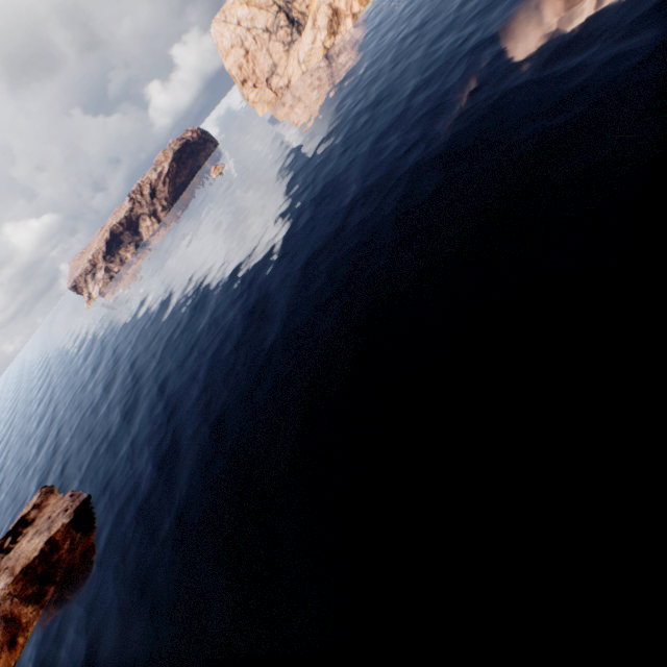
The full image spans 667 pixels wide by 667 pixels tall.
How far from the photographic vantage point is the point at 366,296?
29047mm

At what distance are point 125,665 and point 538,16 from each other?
228 feet

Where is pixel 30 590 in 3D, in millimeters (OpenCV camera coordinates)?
(-33362, 28309, 36750)

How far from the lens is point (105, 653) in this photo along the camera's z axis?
1053 inches

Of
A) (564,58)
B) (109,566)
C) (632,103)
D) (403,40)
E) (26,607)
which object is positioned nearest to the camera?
(632,103)

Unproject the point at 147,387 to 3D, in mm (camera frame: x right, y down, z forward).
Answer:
(-28989, 8364, 51969)

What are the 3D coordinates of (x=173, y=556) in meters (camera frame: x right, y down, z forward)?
(-13.24, 18.41, 27.59)

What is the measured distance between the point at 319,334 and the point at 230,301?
2271cm

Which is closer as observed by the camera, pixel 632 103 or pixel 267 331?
pixel 632 103

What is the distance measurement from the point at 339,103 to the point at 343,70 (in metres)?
20.2

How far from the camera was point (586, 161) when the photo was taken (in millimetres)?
21797

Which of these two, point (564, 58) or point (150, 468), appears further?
point (150, 468)

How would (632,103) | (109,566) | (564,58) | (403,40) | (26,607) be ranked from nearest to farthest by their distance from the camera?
(632,103) < (564,58) < (109,566) < (26,607) < (403,40)

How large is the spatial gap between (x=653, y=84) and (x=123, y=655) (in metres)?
54.8

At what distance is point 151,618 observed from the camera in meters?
25.5

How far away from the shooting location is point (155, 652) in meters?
23.5

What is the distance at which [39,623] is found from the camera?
117 ft

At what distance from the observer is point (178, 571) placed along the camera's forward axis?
26266 mm

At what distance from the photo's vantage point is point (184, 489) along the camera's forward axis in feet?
103

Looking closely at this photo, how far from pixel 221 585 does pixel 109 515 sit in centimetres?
2388

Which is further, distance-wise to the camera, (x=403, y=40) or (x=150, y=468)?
(x=403, y=40)

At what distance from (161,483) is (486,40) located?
2445 inches

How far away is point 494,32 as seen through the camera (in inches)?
1538
